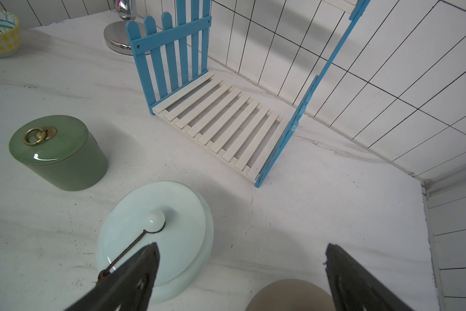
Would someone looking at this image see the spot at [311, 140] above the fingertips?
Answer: Yes
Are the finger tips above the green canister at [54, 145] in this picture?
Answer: No
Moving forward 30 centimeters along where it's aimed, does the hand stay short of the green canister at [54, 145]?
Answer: No
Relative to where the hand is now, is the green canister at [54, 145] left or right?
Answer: left
